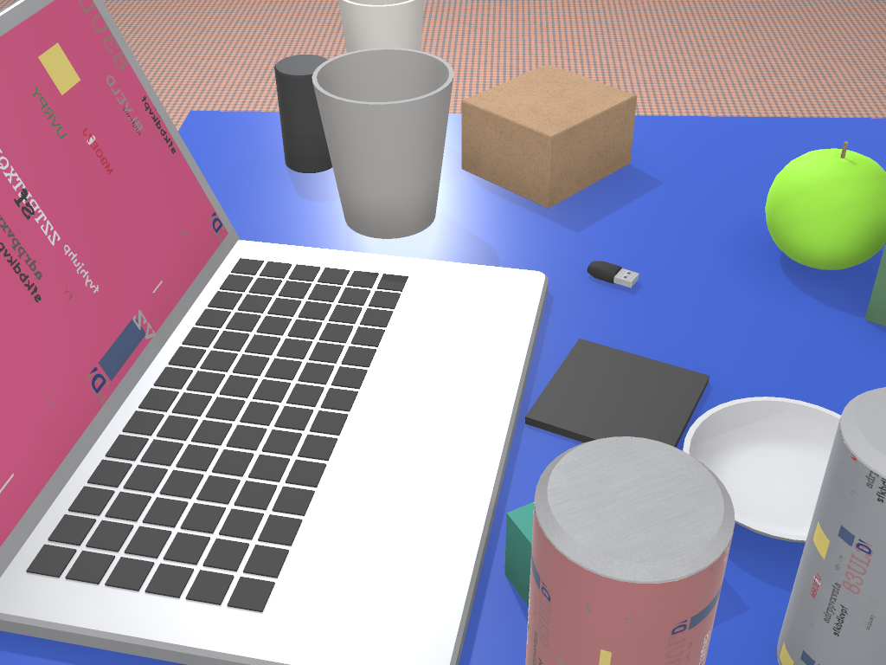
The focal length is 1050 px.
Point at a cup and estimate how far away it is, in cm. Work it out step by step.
Location: (386, 136)
Edges: (382, 48), (382, 238)
Apparent size = 238 − 48 = 190 px
Actual size ≈ 13.0 cm
Distance = focal length × actual size ÷ apparent size = 1050 × 13.0 ÷ 190 = 71.8 cm
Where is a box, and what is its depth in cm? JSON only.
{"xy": [547, 133], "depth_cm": 71.4}
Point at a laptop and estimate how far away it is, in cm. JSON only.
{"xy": [226, 396], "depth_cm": 56.4}
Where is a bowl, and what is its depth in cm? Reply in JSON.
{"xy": [767, 460], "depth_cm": 53.0}
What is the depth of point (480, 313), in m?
0.62
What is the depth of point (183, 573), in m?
0.47
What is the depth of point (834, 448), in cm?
36.8
